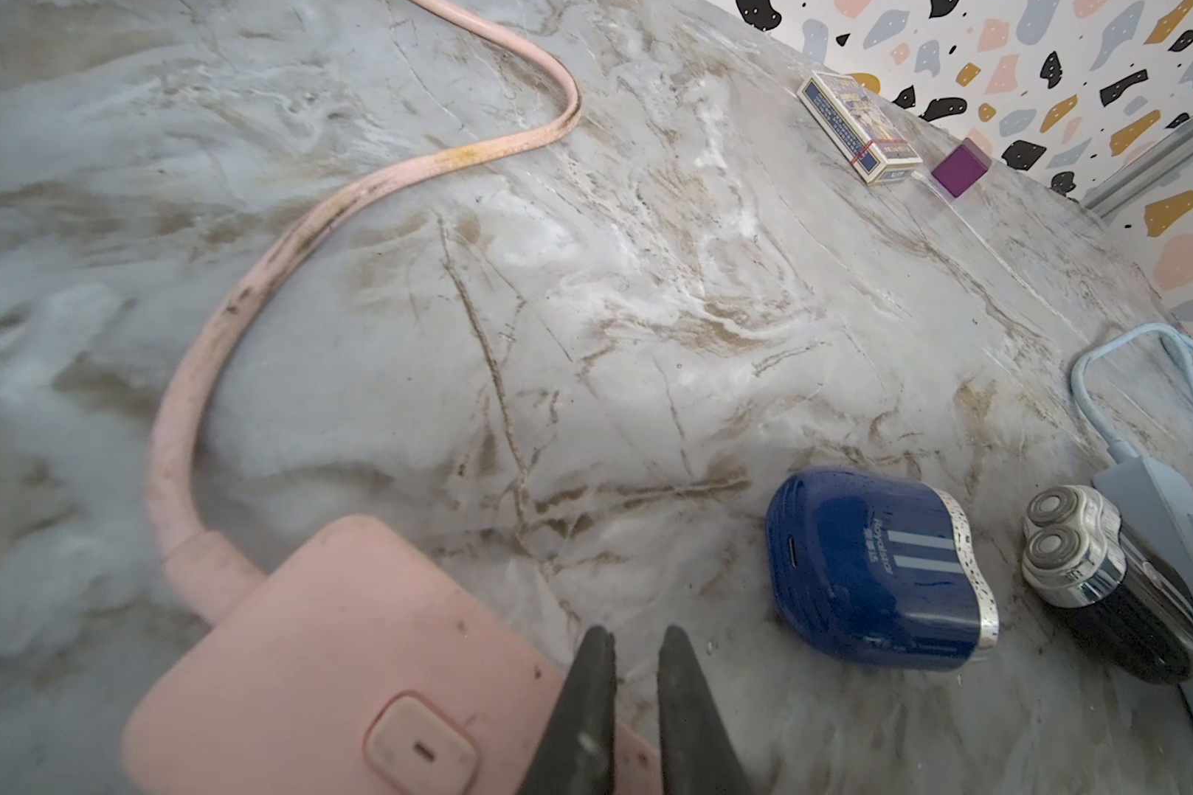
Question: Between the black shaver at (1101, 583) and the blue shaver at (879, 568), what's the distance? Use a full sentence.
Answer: The direct distance between the black shaver at (1101, 583) and the blue shaver at (879, 568) works out to 12.8 cm.

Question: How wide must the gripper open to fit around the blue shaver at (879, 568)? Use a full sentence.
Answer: The blue shaver at (879, 568) has a width of 6.7 cm.

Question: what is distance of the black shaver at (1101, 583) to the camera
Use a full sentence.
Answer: Measured from the camera, the black shaver at (1101, 583) is 19.4 cm away.

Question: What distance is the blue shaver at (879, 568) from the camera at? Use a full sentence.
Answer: The blue shaver at (879, 568) sits 13.9 cm from the camera.

